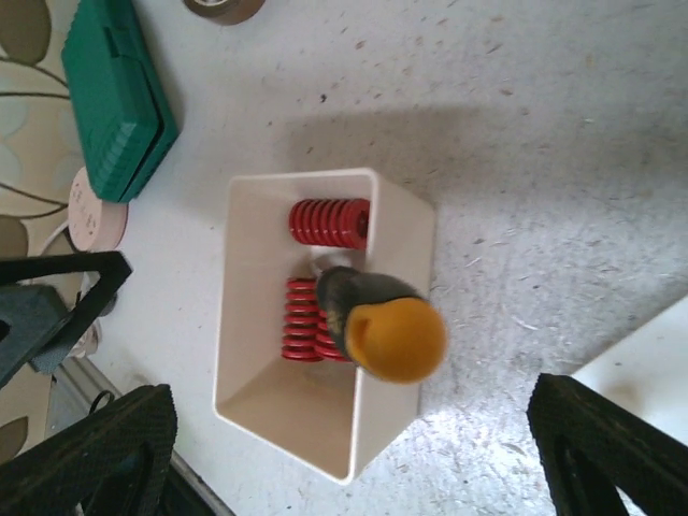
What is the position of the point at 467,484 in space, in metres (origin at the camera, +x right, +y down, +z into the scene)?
(0.069, 0.124, 0.226)

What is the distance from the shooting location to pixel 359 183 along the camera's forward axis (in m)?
0.209

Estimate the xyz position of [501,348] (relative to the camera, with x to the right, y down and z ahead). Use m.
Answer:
(0.083, 0.048, 0.216)

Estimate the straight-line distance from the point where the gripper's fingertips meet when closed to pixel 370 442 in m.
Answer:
0.114

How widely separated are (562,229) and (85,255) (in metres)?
0.248

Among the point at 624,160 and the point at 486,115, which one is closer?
the point at 624,160

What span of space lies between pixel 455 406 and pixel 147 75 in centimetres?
41.8

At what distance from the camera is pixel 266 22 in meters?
0.337

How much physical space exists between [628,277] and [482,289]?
0.216ft

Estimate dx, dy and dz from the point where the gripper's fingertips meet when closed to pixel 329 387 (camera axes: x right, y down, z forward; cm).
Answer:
(-0.9, 5.5, 18.5)

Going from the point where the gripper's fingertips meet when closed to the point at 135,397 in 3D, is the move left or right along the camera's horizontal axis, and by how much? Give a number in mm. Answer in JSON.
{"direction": "left", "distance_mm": 42}

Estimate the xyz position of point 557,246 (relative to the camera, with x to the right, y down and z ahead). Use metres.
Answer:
(0.104, -0.005, 0.199)

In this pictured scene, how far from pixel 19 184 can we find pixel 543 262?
611mm

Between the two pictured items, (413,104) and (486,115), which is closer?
(486,115)

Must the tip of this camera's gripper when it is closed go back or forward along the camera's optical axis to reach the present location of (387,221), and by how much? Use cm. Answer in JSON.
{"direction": "forward", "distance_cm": 9.8}

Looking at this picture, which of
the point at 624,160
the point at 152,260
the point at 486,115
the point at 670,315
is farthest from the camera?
the point at 152,260

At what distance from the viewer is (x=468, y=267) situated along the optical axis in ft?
0.744

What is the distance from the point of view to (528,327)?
207 mm

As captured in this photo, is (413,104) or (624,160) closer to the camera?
(624,160)

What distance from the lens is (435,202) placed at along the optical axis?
239mm

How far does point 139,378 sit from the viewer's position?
461 mm

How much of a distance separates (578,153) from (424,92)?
0.094 metres

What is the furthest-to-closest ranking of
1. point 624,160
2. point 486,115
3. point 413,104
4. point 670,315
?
point 413,104 > point 486,115 > point 624,160 > point 670,315

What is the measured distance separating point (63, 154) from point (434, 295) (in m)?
0.551

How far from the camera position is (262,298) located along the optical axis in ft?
0.887

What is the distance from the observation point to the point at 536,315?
20.5 cm

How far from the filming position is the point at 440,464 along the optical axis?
235 millimetres
